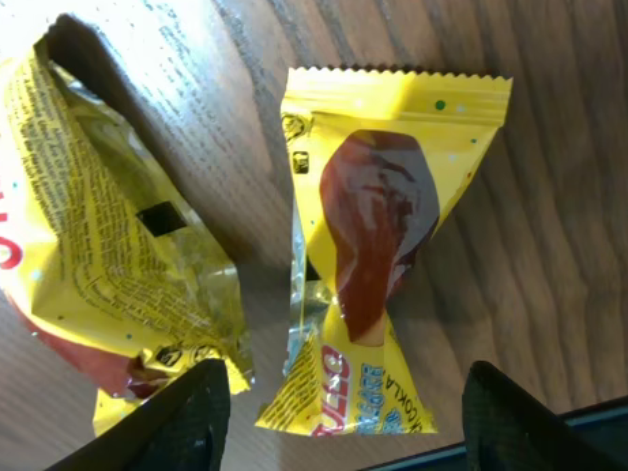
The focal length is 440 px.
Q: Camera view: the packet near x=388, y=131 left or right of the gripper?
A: Right.
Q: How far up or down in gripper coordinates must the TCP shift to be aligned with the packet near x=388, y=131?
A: 4.8cm up.
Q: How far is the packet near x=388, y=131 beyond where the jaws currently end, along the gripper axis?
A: 2.8cm.
